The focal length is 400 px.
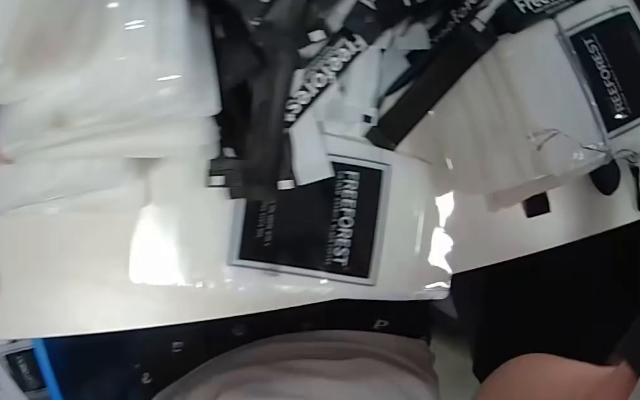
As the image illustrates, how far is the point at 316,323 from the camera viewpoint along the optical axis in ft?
1.306

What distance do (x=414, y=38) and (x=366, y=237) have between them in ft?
0.488

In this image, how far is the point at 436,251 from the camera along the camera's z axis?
291 mm

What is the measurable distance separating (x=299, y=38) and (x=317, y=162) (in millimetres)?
84

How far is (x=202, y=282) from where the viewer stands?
0.887ft

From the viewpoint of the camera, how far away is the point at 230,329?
15.45 inches

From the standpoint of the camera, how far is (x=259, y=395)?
0.303 meters

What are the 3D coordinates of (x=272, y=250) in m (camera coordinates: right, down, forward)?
(-0.033, 0.035, 0.273)

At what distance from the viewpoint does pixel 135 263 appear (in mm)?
265

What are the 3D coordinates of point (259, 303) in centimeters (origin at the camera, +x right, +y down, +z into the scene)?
(-4.2, 7.4, 27.5)

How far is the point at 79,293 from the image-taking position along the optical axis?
0.258 meters

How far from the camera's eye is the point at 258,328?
0.392m

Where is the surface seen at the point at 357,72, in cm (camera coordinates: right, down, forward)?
(2.9, -8.7, 26.3)

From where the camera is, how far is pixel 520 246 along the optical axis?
1.064 ft
